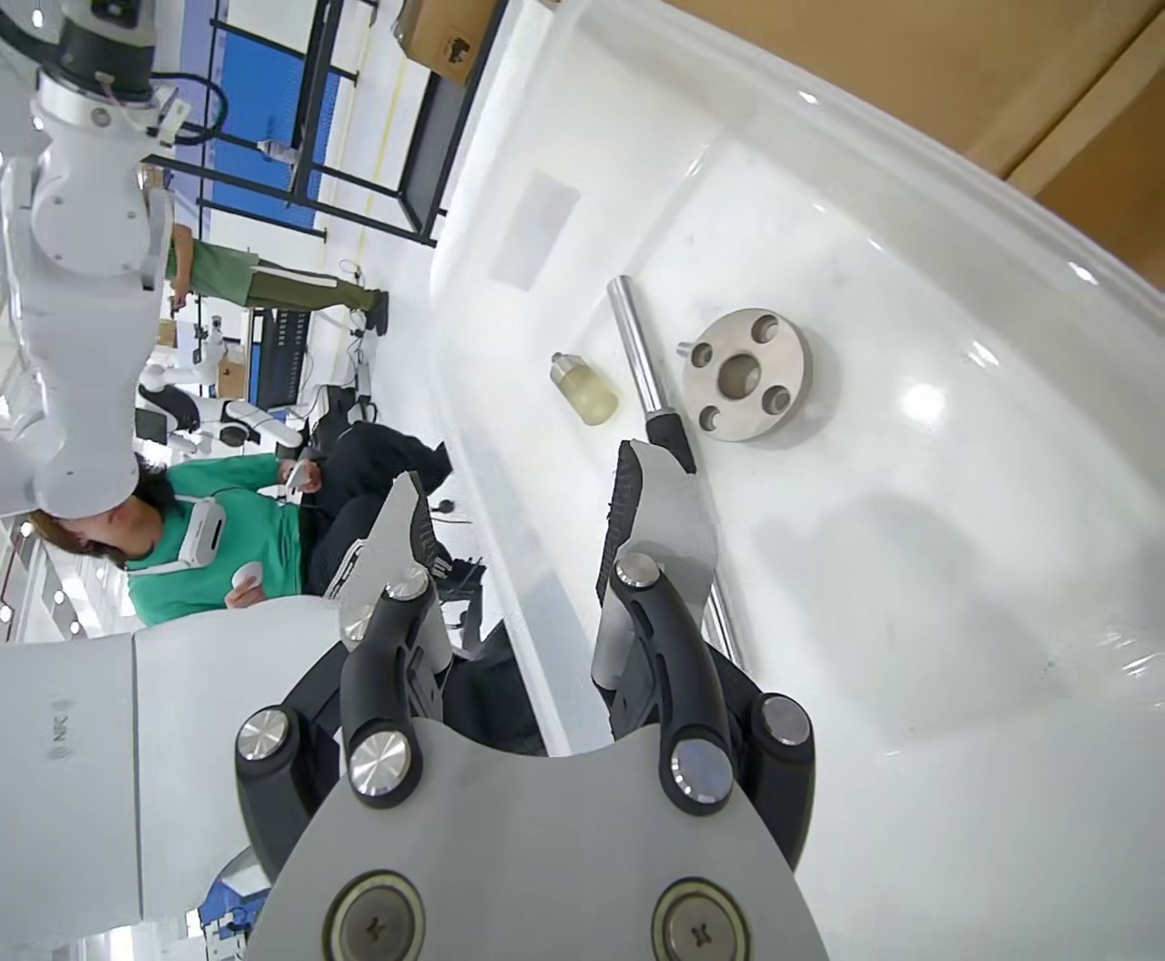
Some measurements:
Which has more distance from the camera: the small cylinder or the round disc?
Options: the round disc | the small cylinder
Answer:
the small cylinder
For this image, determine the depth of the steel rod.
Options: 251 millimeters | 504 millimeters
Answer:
251 millimeters
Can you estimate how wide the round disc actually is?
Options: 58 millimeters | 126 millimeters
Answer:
58 millimeters
